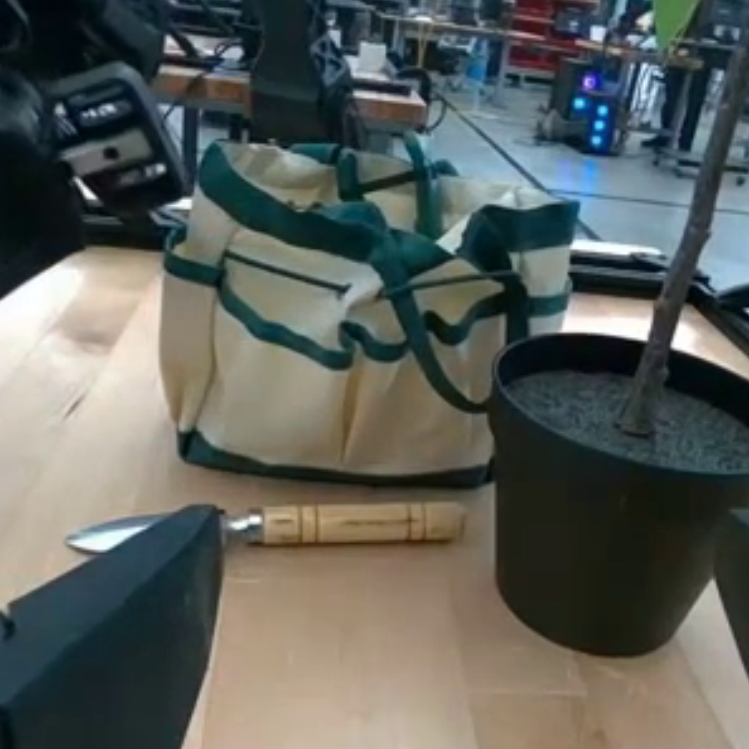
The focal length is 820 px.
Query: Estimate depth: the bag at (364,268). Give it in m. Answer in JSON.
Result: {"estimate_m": 0.332}
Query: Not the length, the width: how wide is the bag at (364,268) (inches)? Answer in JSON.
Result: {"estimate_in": 6.9}
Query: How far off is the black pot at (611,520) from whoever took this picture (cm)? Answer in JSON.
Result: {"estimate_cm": 28.6}
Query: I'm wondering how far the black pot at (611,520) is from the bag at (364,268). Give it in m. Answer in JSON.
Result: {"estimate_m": 0.138}
